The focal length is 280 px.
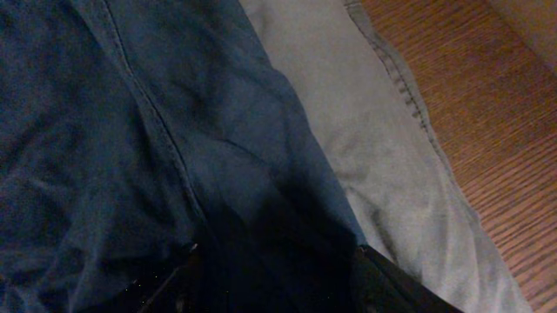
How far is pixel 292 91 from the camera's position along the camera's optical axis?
10.5cm

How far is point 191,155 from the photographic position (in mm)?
95

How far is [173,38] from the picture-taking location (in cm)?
10.8

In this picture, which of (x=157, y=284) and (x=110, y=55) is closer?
(x=157, y=284)

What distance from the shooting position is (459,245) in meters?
0.101

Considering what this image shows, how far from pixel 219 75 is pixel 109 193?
5.6 cm

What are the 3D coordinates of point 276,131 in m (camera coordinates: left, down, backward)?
(0.000, -0.009, -0.100)

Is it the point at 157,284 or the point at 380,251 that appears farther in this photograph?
the point at 380,251

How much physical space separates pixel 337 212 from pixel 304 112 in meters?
0.037

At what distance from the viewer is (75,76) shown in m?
0.107

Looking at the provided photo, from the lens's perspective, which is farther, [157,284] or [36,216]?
[36,216]

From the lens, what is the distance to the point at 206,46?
0.107 meters

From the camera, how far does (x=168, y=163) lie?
0.098m

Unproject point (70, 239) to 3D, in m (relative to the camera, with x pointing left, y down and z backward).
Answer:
(0.067, 0.028, -0.092)

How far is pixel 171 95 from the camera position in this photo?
0.335 feet

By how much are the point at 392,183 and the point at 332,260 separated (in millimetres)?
35

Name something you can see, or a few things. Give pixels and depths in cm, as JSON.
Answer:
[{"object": "navy cloth", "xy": [130, 149], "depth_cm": 10.1}]

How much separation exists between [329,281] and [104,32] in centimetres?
12.1
